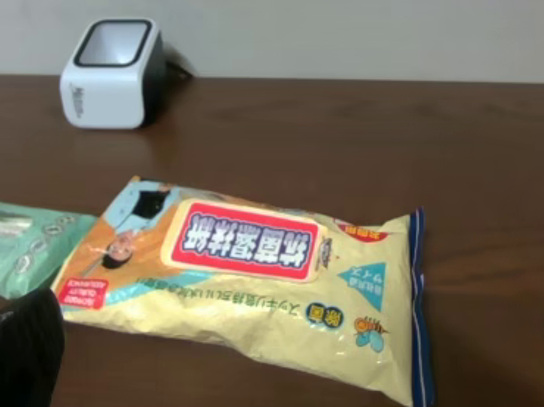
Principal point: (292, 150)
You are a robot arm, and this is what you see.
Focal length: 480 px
Give the 3D coordinates of the yellow pack relative to the camera origin, in millimetres, with the axis convention x right, y down, z forward.
Answer:
(-46, 66, 269)
